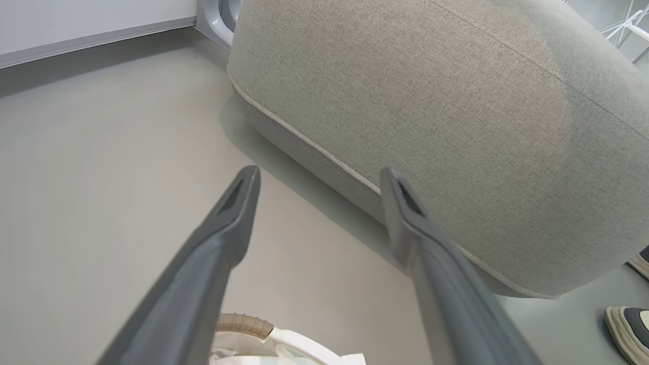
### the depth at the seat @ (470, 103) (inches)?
11.6 in

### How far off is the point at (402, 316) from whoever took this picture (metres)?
0.435 m

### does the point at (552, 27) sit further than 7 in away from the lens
yes

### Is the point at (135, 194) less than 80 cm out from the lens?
yes

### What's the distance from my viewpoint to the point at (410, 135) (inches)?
13.2 in

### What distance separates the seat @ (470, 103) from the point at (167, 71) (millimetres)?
542 mm

